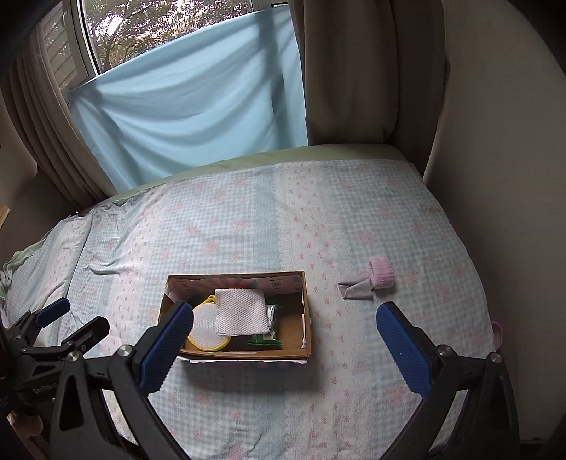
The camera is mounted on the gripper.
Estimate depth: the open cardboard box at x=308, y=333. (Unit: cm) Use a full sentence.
The open cardboard box at x=308, y=333 lies at roughly 36.2 cm from the camera.
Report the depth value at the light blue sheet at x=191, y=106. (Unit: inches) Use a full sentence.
Seen from the camera, the light blue sheet at x=191, y=106 lies at a depth of 32.5 in.
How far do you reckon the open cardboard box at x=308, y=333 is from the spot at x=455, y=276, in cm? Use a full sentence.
The distance separating the open cardboard box at x=308, y=333 and the spot at x=455, y=276 is roughly 42.4 cm.
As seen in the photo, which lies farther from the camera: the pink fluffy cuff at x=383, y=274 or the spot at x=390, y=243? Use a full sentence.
Checking the pink fluffy cuff at x=383, y=274 against the spot at x=390, y=243, the farther from the camera turns out to be the spot at x=390, y=243.
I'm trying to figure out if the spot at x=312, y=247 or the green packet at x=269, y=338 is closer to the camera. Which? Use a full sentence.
Of the spot at x=312, y=247 and the green packet at x=269, y=338, nearest the camera position is the green packet at x=269, y=338.
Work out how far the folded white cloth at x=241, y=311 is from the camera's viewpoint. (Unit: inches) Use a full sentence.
From where the picture was taken, the folded white cloth at x=241, y=311 is about 16.6 in away.
